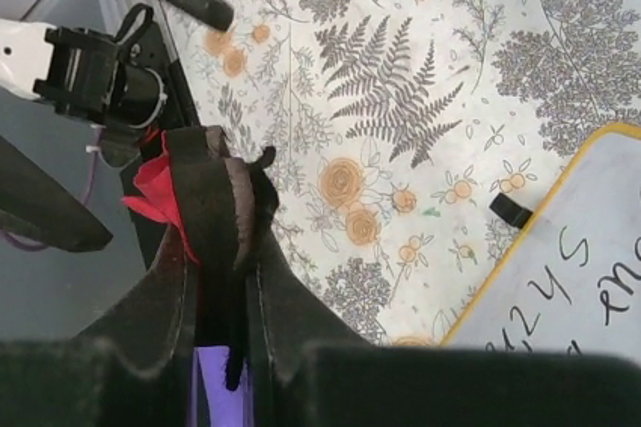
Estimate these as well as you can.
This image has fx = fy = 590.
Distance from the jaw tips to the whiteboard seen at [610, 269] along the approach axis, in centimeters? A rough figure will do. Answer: About 6 centimeters
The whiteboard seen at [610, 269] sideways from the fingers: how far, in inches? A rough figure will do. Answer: 7 inches right
